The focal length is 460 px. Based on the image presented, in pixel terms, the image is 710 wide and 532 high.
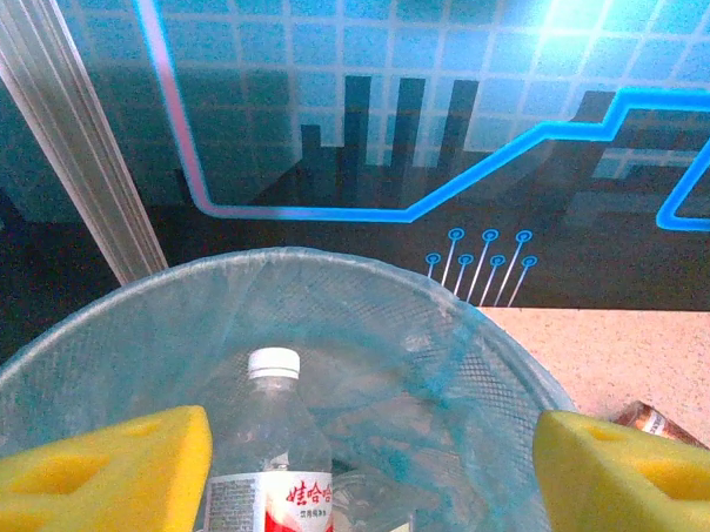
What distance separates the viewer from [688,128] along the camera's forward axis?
387 millimetres

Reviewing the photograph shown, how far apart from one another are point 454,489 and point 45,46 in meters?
0.403

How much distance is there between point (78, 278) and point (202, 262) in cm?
24.3

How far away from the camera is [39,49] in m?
0.319

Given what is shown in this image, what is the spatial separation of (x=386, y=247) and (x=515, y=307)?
0.662 feet

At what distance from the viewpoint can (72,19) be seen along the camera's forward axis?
0.323 m

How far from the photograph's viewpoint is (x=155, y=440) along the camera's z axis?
7.5cm

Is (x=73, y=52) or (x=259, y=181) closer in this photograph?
(x=73, y=52)

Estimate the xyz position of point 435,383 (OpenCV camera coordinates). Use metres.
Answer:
(0.045, 0.065, 0.252)

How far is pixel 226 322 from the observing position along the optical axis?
10.40 inches

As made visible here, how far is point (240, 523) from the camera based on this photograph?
0.226 m

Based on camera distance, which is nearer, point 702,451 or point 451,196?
point 702,451

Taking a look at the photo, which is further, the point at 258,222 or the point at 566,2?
the point at 258,222

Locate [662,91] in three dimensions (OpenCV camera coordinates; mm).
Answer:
(249, -142, 362)

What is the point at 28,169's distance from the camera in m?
0.343

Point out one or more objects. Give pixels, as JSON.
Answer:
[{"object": "clear bottle", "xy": [269, 455]}]

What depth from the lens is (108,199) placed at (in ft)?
1.384

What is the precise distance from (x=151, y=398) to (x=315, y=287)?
118mm
